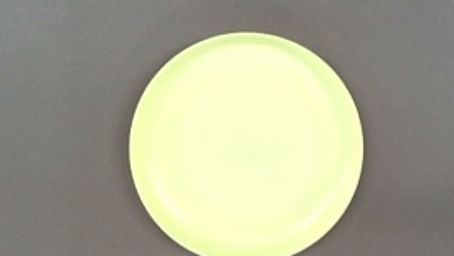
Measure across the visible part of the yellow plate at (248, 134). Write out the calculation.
Physical size ≈ 18.5 cm
Edge pixels: (131, 148), (362, 148)
Size in pixels = 362 − 131 = 231 px
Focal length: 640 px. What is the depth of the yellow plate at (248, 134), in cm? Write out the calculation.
Distance = focal length × physical size ÷ size in pixels = 640 × 18.5 ÷ 231 = 51.3 cm
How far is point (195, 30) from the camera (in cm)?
50.0
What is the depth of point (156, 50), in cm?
50.2
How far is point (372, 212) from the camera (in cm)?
53.7
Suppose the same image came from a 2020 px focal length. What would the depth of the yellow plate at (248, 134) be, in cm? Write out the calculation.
Distance = focal length × physical size ÷ size in pixels = 2020 × 18.5 ÷ 231 = 161.8 cm
